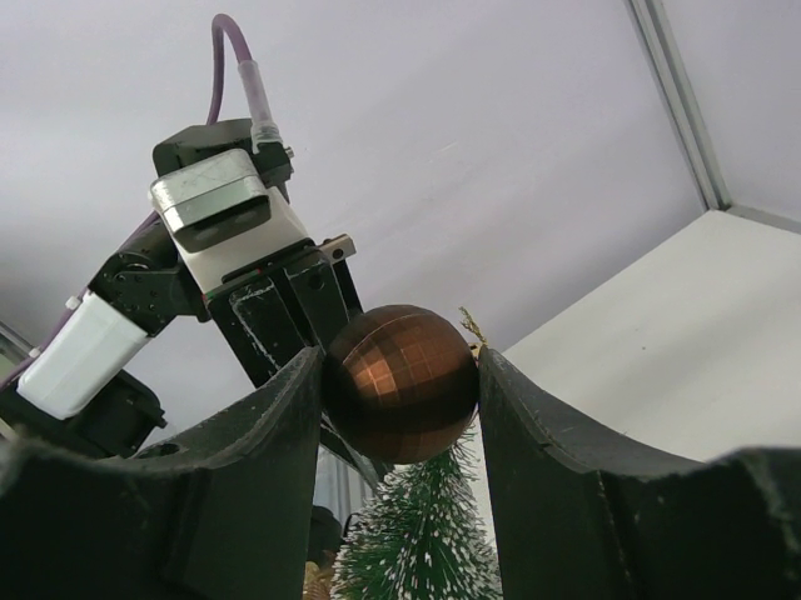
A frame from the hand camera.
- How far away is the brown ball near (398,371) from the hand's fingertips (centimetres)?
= 1.7
